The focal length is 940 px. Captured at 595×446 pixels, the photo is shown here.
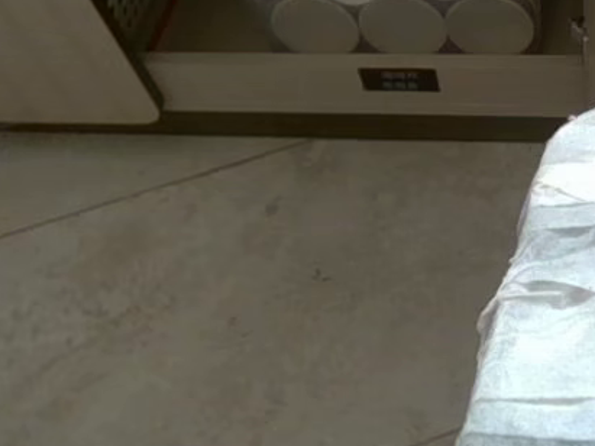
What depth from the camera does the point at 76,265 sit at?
0.940 m

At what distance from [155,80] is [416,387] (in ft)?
1.224

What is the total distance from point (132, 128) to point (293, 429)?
383 millimetres

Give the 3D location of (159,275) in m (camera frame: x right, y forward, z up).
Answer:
(-0.118, 0.909, -0.047)

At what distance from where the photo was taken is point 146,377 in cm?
85.6

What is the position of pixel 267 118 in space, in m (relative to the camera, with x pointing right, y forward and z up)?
(-0.026, 0.951, 0.104)

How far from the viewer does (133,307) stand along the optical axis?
0.899m

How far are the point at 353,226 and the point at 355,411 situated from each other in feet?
0.592

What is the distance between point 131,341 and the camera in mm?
881

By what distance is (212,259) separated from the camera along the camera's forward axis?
2.965 ft

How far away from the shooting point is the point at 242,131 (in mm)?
975

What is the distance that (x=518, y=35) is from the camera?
0.800m

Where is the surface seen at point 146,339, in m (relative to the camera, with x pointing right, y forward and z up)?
(-0.123, 0.876, -0.100)

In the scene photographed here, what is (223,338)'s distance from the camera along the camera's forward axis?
856 mm

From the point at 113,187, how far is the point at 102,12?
21.2 centimetres

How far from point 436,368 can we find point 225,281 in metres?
0.216

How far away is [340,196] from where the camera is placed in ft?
2.968
